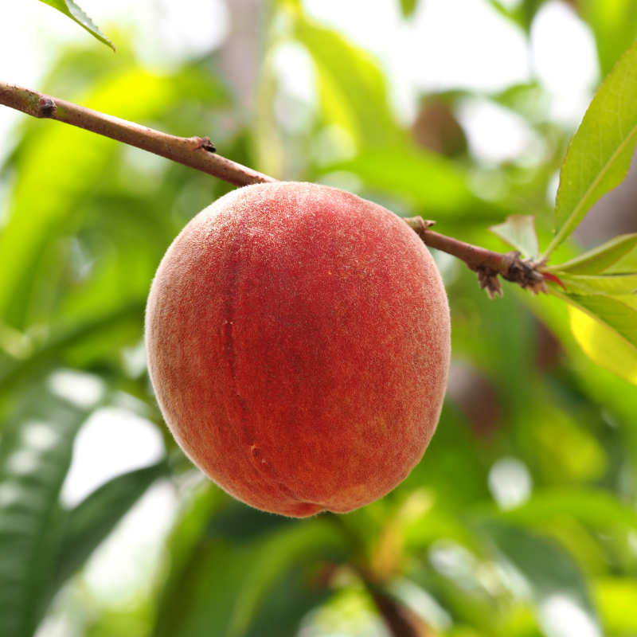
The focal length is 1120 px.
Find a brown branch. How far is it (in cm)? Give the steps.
Pixel: (484, 261)
Edges: (404, 220), (546, 290)
Size in the image = sqrt((546 - 404)^2 + (290 - 220)^2) = 158 px
True size: about 3.6 cm
Depth = focal length * true size / size in the image = 1120 * 3.6 / 158 = 25.5 cm
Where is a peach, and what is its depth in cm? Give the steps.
Pixel: (298, 347)
Edges: (263, 185), (334, 509)
Size in the image = sqrt((334 - 263)^2 + (509 - 185)^2) = 332 px
True size: about 6.9 cm
Depth = focal length * true size / size in the image = 1120 * 6.9 / 332 = 23.3 cm
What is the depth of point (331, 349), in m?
0.225
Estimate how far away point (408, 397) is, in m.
0.232
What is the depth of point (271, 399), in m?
0.226
